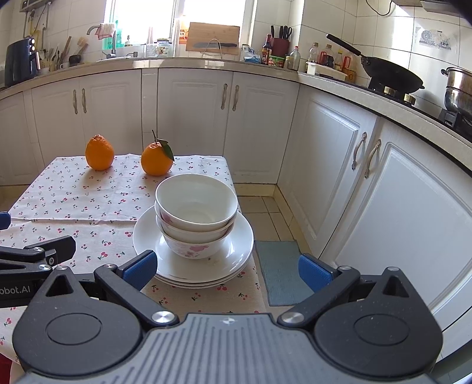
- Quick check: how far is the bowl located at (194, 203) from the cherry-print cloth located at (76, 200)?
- 30.5 cm
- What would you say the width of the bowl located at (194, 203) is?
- 10.9 cm
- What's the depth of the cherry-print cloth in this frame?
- 41.1 cm
